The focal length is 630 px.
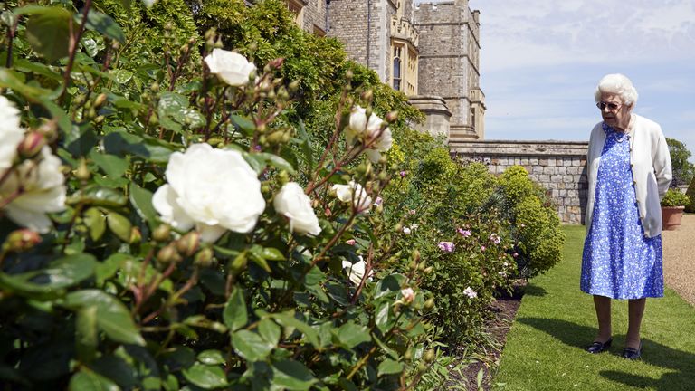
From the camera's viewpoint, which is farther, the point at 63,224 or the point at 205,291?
the point at 205,291

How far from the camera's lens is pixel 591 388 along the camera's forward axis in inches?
155

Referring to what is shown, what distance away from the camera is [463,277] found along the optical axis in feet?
15.1

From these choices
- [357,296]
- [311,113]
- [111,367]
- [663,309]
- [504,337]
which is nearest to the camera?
[111,367]

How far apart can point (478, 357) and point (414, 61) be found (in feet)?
77.9

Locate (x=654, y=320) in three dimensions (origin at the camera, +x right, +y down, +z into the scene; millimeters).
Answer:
(2974, 1213, 6090)

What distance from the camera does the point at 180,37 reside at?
670 cm

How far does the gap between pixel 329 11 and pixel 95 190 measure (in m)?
20.7

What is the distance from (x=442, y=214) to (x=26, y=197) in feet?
18.0

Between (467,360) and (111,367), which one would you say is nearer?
(111,367)

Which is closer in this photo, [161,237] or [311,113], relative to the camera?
[161,237]

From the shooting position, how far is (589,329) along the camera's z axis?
5.64 m

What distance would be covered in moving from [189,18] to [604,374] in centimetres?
574

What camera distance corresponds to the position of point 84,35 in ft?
6.20

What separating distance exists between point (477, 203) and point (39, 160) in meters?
6.76

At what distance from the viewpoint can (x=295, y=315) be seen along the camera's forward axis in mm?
1282

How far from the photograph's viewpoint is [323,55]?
426 inches

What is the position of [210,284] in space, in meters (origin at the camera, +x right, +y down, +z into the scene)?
(-0.22, 0.15, 1.03)

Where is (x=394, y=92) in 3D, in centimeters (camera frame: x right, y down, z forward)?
(114, -252, 1543)

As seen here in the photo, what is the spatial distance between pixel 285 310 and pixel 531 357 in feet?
12.2

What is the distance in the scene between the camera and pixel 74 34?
1206 mm

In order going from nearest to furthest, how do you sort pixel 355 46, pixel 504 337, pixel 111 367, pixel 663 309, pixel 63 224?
pixel 111 367 < pixel 63 224 < pixel 504 337 < pixel 663 309 < pixel 355 46

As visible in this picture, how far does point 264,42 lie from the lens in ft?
28.7
